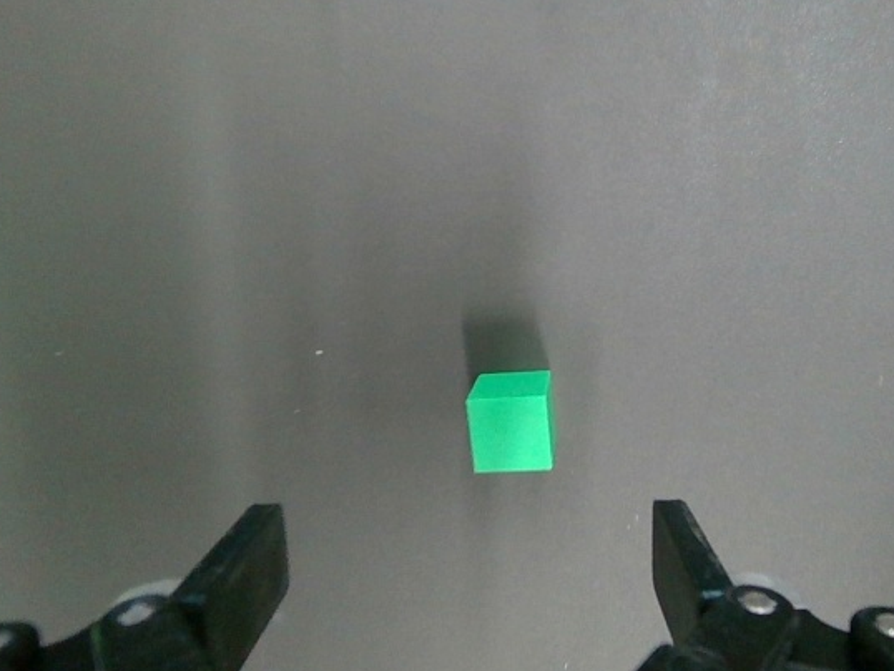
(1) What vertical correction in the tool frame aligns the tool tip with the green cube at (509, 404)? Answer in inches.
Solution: up: 0.3
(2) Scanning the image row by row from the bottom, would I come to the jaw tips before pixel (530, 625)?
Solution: no
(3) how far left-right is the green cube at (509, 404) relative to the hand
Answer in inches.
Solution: right: 0.4
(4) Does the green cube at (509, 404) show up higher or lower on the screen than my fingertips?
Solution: higher
